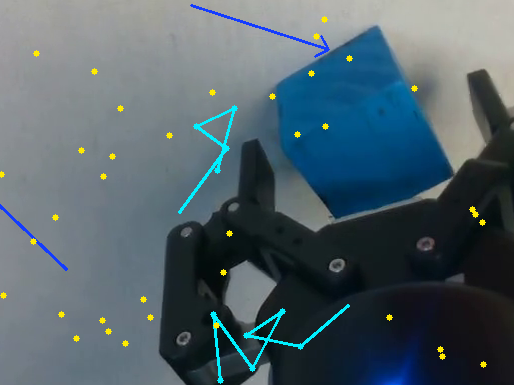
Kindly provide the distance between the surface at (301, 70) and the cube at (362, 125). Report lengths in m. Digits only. 0.05
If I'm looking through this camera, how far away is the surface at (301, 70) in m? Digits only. 0.26
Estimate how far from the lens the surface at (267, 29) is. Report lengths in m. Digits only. 0.25
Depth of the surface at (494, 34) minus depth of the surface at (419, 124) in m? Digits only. 0.03
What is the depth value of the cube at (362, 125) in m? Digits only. 0.22
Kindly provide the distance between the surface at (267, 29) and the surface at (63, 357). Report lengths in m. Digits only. 0.24
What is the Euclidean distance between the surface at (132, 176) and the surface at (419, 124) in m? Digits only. 0.14
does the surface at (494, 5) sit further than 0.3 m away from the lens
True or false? False.
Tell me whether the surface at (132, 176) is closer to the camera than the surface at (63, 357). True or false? True.
